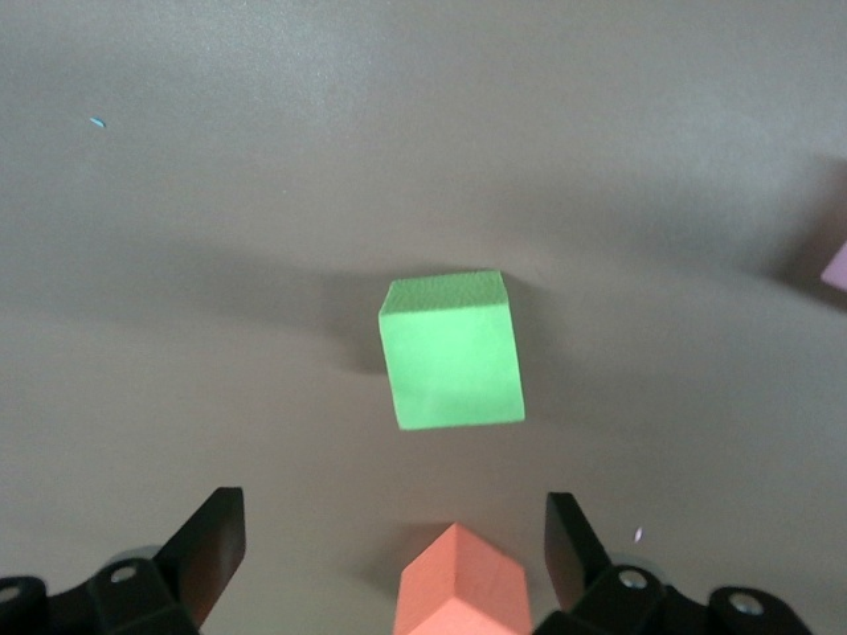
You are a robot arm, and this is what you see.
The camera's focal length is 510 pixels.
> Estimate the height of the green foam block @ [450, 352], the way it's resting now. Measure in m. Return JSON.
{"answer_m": 0.061}
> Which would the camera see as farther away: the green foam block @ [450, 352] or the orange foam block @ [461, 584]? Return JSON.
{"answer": "orange foam block"}
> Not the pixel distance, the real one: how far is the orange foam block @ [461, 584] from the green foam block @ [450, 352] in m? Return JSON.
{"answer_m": 0.158}
